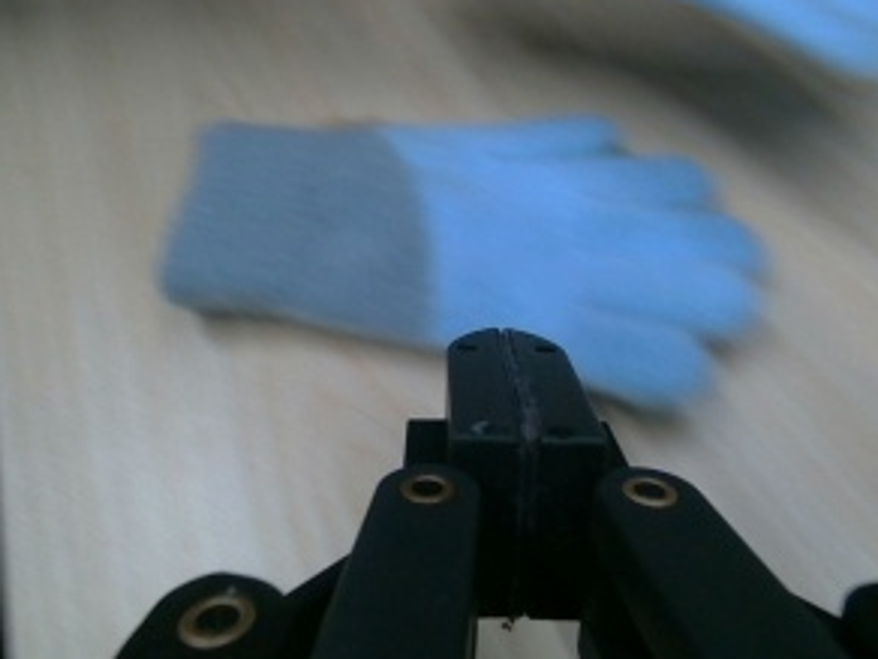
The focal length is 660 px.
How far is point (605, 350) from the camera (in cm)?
12.7
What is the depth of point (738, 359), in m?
0.136
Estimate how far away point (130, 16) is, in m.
0.230
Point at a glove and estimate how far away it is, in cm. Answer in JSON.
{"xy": [410, 236], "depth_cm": 15.6}
